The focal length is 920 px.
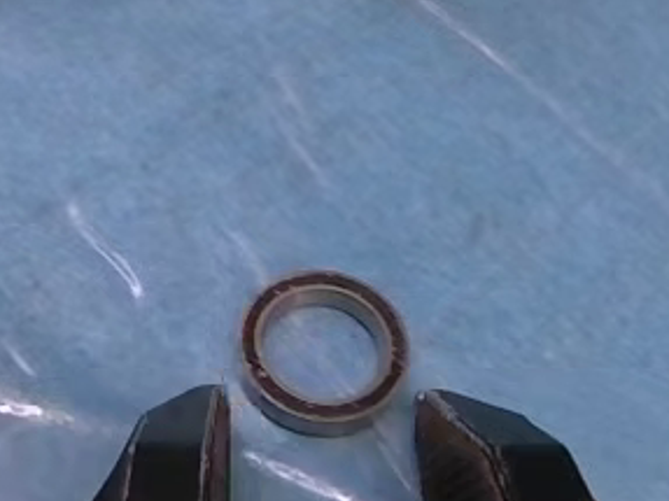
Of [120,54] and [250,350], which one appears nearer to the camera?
[250,350]

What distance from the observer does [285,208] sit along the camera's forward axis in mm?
130

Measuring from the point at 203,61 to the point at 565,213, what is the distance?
0.058 metres

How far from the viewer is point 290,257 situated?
125 millimetres

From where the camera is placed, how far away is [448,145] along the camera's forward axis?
0.143 metres

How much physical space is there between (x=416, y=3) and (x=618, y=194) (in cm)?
4.7

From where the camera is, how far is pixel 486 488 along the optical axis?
7.8cm

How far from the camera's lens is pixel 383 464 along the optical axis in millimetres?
107

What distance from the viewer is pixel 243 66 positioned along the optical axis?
0.144 metres

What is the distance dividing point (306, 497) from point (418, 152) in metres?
0.059

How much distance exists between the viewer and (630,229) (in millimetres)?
141

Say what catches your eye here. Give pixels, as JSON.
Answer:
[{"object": "small metal ring", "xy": [327, 353]}]

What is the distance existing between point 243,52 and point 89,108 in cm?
2.7

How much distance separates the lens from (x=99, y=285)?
0.116 metres

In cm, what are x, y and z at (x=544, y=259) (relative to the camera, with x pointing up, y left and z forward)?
(-0.2, -2.9, 13.4)

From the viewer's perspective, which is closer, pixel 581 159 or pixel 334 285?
pixel 334 285

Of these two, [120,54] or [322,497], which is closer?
[322,497]

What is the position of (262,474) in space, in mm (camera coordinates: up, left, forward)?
(-26, 8, 103)
